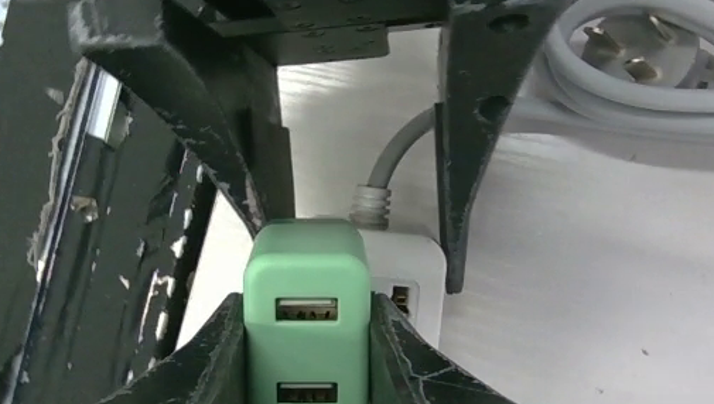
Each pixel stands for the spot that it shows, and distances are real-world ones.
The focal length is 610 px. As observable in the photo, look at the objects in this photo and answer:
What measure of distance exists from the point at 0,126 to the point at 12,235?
0.05 m

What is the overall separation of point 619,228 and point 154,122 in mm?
190

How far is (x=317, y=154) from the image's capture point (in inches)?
9.72

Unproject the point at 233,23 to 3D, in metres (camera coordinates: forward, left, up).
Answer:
(0.160, 0.032, 0.046)

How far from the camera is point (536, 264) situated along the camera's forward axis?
0.751 feet

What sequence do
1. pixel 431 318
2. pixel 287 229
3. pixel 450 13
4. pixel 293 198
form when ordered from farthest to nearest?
pixel 293 198 > pixel 431 318 > pixel 287 229 > pixel 450 13

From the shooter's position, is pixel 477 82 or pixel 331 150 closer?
pixel 477 82

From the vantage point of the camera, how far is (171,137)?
25.7cm

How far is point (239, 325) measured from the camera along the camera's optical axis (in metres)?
0.12

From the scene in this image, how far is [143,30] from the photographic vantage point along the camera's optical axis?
0.388ft

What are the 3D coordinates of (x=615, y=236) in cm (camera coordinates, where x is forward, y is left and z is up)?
(22.6, -9.3, -1.3)

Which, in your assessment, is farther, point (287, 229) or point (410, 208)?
point (410, 208)

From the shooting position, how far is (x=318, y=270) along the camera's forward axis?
119mm

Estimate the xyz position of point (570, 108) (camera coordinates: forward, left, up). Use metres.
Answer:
(0.217, -0.073, 0.032)

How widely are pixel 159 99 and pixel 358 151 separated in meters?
0.11

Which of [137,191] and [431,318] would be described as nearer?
[431,318]

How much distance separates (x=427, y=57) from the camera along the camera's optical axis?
0.24 m

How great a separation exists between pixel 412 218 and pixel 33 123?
174mm

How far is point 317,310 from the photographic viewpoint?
0.12 meters

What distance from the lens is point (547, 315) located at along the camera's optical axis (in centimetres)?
22.6

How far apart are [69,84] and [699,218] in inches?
10.14

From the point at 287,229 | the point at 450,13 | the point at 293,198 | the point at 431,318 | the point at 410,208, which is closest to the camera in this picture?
the point at 450,13

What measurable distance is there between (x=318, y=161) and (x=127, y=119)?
0.288 feet
